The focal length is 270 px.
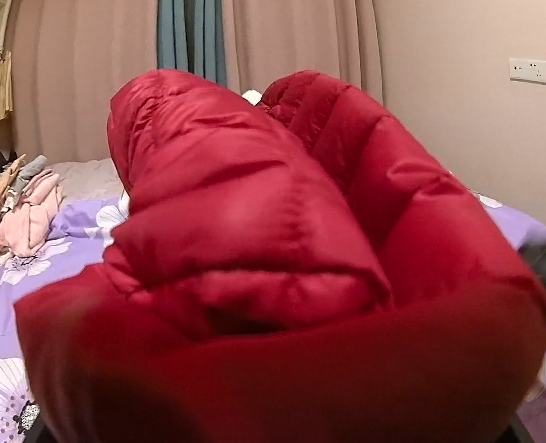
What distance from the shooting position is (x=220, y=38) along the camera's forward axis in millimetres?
1148

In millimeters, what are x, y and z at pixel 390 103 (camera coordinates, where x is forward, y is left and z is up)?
(1446, -723, 750)

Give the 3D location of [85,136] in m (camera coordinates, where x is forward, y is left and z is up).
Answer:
(1.176, 1.055, 0.495)

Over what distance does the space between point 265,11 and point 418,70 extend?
2.942ft

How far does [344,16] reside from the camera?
123.5 cm

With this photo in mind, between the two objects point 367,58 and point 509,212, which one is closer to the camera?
point 509,212

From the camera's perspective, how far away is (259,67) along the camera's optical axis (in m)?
1.267

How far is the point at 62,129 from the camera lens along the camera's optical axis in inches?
43.68

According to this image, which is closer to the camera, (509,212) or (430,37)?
(509,212)

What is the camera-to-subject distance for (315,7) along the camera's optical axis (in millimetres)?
1173

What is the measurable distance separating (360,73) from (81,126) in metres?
1.646

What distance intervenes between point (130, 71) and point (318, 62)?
3.387 feet

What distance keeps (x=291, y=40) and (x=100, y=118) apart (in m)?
1.132

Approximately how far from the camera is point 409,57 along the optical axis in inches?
45.79

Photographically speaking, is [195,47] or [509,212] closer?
[509,212]

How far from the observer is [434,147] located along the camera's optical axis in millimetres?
1187

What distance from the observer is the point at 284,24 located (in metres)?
1.187
